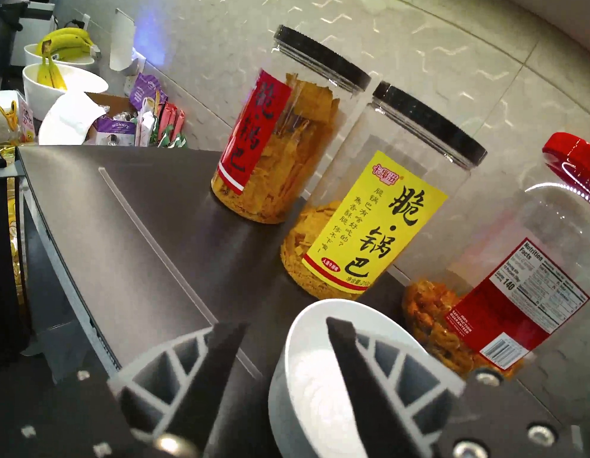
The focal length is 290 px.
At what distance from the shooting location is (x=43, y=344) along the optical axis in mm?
315

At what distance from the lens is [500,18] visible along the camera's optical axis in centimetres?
28.9

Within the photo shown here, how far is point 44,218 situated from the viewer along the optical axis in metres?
0.173

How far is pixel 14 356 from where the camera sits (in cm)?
30.4

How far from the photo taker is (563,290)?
0.609ft

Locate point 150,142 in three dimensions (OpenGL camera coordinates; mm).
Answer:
(-302, 185, -586)

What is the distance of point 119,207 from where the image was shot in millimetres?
220

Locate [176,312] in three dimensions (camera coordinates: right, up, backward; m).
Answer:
(-0.074, -0.052, -0.173)

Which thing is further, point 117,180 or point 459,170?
point 117,180

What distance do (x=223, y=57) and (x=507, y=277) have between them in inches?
22.67

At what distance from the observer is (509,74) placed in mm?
298

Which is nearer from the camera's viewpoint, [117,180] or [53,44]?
[117,180]

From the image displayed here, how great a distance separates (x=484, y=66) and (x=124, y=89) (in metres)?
0.832

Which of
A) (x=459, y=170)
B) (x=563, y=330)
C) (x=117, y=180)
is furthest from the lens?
(x=563, y=330)

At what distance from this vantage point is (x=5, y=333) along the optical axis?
275mm

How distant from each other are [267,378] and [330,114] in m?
0.217

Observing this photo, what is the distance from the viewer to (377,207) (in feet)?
0.677

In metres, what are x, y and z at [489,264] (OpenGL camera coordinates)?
(0.161, -0.028, -0.227)

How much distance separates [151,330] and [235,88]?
1.624ft

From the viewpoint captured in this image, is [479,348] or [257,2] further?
[257,2]

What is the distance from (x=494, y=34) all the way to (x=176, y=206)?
1.327 feet

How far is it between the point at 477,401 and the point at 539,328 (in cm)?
20.8

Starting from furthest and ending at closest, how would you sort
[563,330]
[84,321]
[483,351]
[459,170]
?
[563,330], [483,351], [459,170], [84,321]
